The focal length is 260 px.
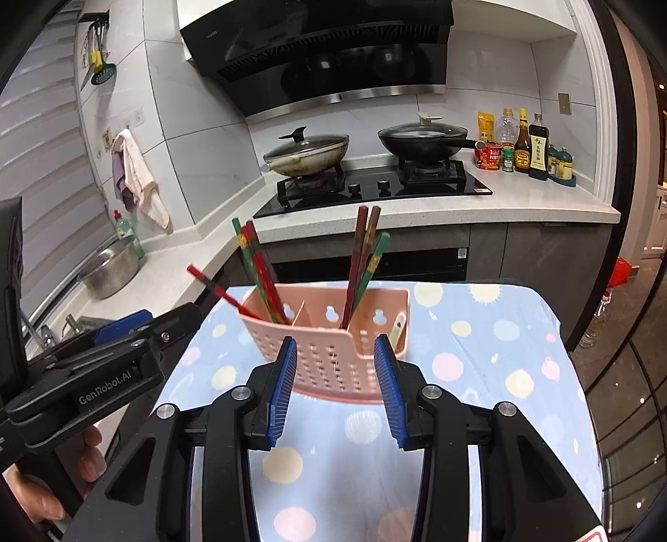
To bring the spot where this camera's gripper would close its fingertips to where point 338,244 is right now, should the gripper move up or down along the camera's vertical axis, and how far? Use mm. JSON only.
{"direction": "up", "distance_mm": 136}

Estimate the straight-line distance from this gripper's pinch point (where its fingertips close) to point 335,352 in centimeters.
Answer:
13.0

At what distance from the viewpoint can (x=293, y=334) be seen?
0.250 m

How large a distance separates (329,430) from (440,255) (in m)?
0.566

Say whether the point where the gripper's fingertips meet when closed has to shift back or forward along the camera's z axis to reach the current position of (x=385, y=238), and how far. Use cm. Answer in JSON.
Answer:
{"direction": "forward", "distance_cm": 9.5}

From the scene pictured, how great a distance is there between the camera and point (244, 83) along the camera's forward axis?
77.1 centimetres

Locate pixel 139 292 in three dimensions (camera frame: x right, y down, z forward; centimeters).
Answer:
(-54.3, 3.3, 56.9)

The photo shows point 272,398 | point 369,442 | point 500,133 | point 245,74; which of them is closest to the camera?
point 272,398

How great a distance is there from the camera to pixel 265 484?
0.755 feet

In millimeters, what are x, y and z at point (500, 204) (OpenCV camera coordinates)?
(450, -207, 576)

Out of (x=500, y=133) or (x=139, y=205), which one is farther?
(x=500, y=133)

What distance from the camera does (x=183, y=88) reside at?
1.911 feet

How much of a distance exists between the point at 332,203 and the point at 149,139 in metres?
0.640

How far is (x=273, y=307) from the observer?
0.309 m

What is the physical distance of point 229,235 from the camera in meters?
0.727

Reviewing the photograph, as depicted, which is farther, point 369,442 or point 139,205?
point 139,205

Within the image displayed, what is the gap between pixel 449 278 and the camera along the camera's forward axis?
2.391 ft

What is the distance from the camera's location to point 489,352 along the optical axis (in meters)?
0.322

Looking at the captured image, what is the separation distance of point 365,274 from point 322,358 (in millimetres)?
101

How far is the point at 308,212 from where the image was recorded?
0.740 m

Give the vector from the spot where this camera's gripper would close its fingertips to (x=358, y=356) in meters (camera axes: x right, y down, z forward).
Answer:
(0.022, 0.039, 0.120)

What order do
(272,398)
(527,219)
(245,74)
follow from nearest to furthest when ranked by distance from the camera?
(272,398)
(527,219)
(245,74)

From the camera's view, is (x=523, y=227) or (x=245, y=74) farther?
(x=245, y=74)

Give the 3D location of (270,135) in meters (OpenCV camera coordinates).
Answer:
(-0.308, -0.687, 1.065)

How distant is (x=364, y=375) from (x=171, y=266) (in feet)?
2.132

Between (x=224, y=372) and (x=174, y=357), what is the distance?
179 mm

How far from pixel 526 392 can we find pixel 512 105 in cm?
122.3
